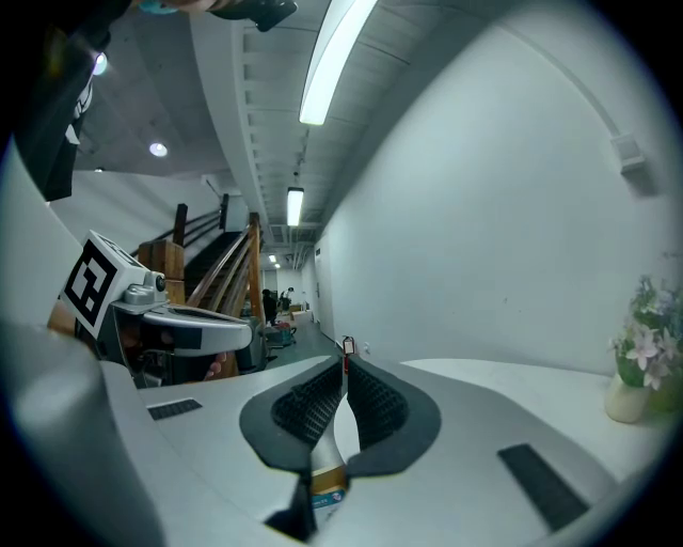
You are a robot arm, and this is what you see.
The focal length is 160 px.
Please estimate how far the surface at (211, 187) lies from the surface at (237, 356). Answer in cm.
I'd say 377.2cm.

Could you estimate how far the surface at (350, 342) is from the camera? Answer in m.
I'd estimate 1.795m.

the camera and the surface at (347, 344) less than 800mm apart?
No

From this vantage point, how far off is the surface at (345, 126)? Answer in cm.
127.1cm.

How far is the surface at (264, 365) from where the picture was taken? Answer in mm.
Depth: 1982mm.

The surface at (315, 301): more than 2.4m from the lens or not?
Yes

